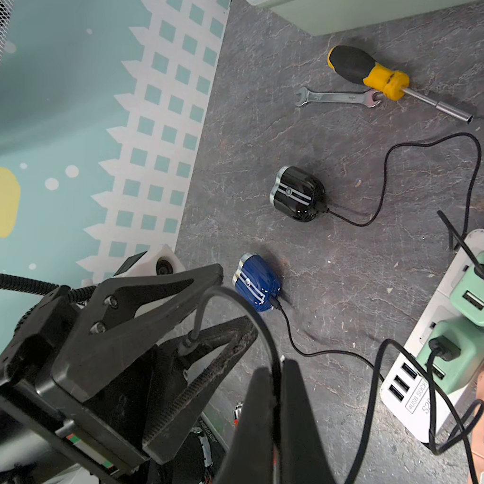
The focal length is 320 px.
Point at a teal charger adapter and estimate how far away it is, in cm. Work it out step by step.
Location: (462, 341)
Endpoints: (429, 339), (476, 368)
Span in the image = sqrt((476 - 429)^2 + (368 - 339)^2) = 55 px
True span: about 3.5 cm
Depth = focal length * true span / span in the image = 320 * 3.5 / 55 = 20.4 cm
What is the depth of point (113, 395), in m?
0.158
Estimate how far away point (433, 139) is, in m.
0.308
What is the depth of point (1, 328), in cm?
55.8
